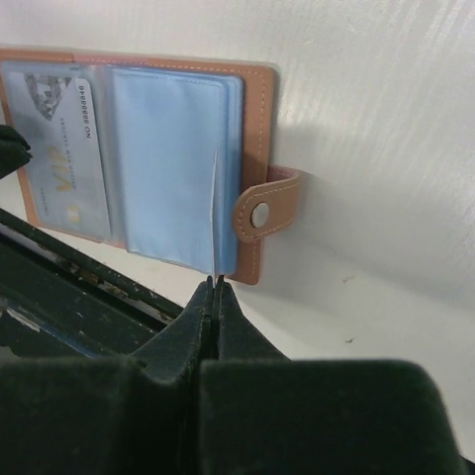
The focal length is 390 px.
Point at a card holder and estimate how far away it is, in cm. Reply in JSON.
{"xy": [180, 177], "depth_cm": 18.2}
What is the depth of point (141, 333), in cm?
26.6
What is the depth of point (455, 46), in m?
0.12
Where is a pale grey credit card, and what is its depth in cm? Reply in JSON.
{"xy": [49, 99], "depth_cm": 19.4}
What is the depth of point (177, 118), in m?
0.17
